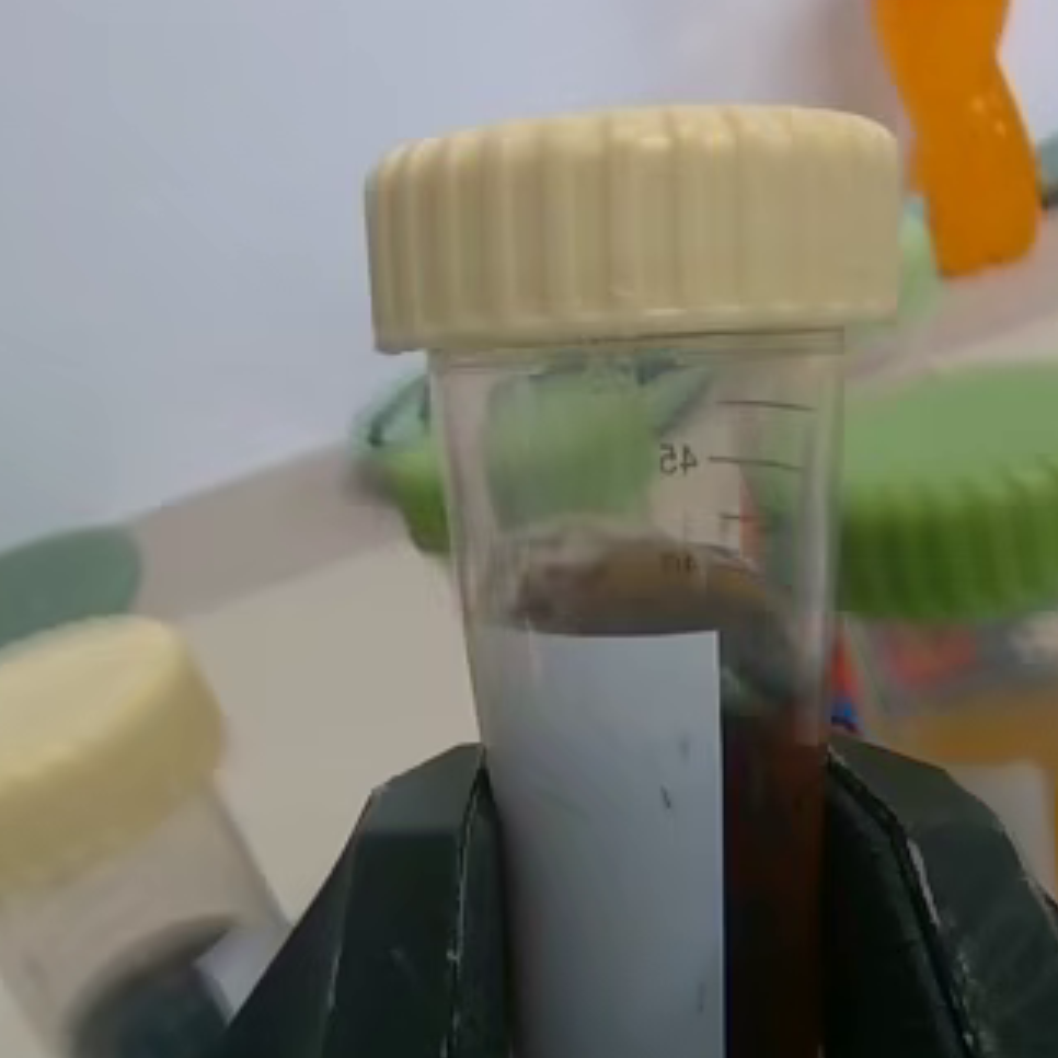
the cream ribbed cap seen at (665, 218) range from camera ... 3 inches
